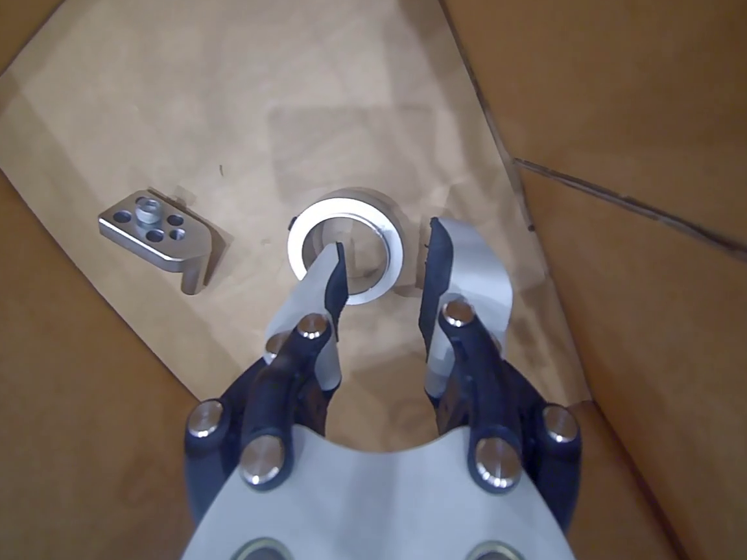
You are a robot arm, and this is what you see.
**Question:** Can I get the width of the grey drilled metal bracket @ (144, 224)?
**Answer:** 2.6 cm, roughly.

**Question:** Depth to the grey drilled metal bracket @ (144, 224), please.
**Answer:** 12.6 cm, roughly.

